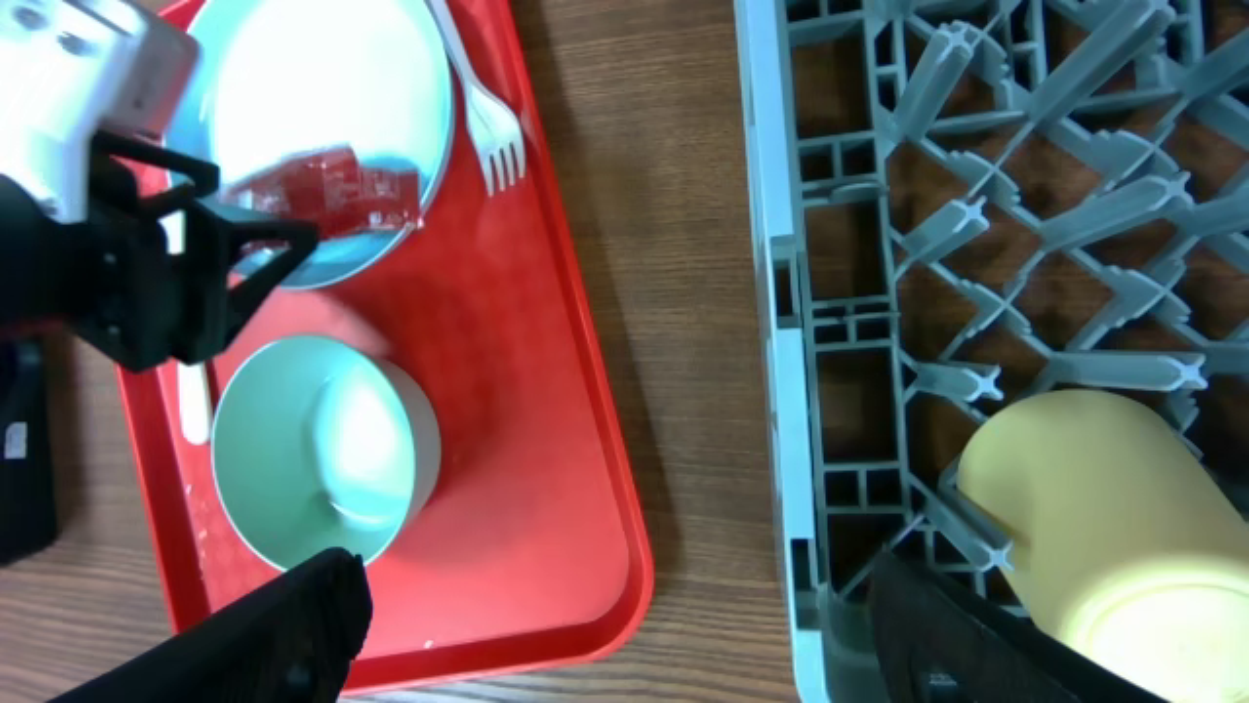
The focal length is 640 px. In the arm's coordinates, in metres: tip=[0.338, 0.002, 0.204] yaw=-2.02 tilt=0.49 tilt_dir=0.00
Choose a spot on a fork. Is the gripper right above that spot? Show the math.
Fork: at (496, 135)
Spot straight below the gripper: (720, 426)
Error right in the image ≈ -0.112 m
Error up in the image ≈ 0.145 m
Image right, in the arm's axes = (cos(yaw), sin(yaw)) = (cos(-2.02), sin(-2.02)) = (-0.434, -0.901)
Image up, in the arm's axes = (-sin(yaw), cos(yaw)) = (0.901, -0.434)
Move = error right × image right + error up × image up = -0.112 × (-0.434, -0.901) + 0.145 × (0.901, -0.434) = (0.179, 0.038) m
Target = tip + move = (0.338, 0.002) + (0.179, 0.038) = (0.517, 0.040) m
Distance to move = √(0.179² + 0.038²) = 0.183 m
Lined up (within 0.02 m)? 0.183 ≥ 0.02, so no
